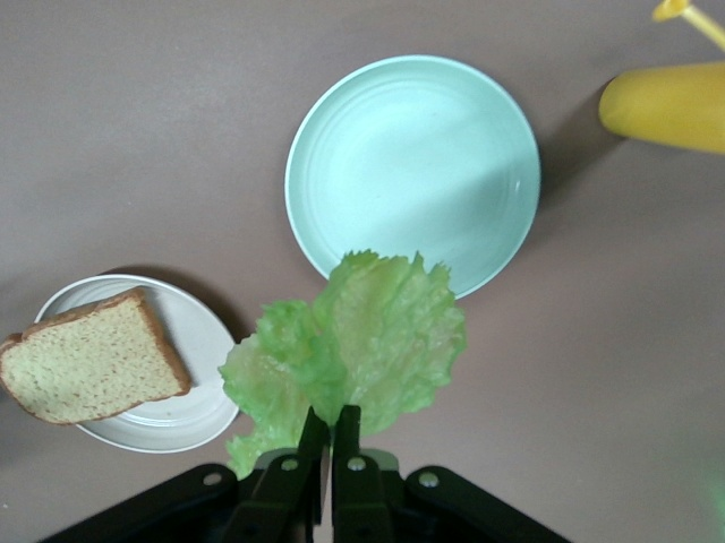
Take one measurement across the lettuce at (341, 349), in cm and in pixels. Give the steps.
Real size ≈ 9.7 cm
Opposite edges: (225, 388), (461, 310)
Size in the image = √((461 − 225)² + (388 − 310)²) = 249 px
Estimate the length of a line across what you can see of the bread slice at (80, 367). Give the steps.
Real size ≈ 14.6 cm
Opposite edges: (8, 392), (165, 339)
Size in the image = √((165 − 8)² + (392 − 339)²) = 166 px
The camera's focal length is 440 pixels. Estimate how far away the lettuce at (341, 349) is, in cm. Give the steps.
Depth = focal length × real size ÷ size in the image = 440 × 9.7 ÷ 249 = 17.1 cm
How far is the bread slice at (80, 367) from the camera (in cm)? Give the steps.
Depth = focal length × real size ÷ size in the image = 440 × 14.6 ÷ 166 = 38.7 cm
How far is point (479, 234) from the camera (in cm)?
37.4
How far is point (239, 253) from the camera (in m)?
0.392
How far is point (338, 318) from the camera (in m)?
0.166
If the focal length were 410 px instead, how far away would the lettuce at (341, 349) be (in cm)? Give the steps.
Depth = focal length × real size ÷ size in the image = 410 × 9.7 ÷ 249 = 16.0 cm
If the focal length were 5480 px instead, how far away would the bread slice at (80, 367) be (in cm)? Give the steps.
Depth = focal length × real size ÷ size in the image = 5480 × 14.6 ÷ 166 = 482.0 cm
